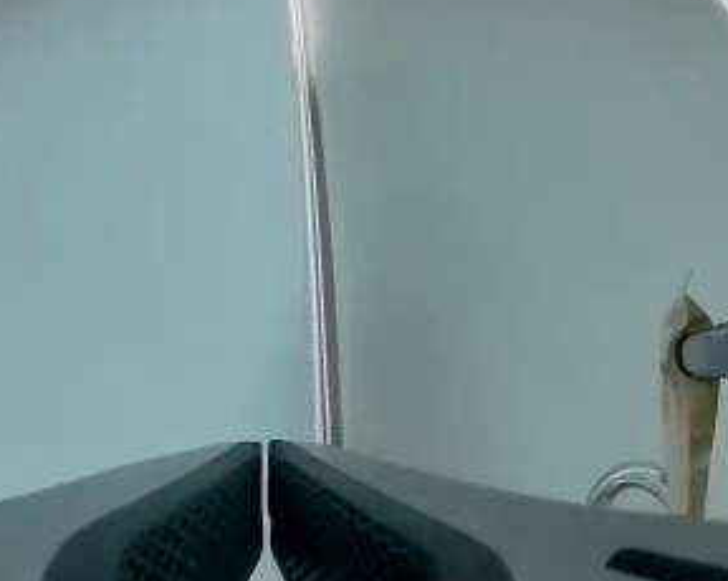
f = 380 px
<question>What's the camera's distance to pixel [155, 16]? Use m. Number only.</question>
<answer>0.642</answer>
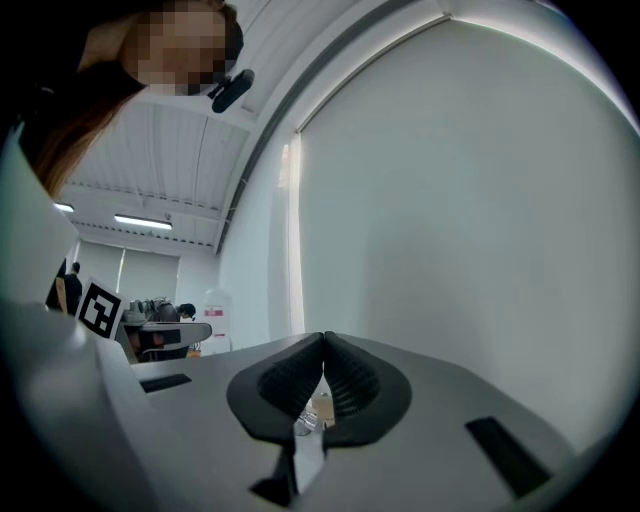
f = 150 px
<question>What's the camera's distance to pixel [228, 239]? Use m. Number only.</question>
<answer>2.422</answer>
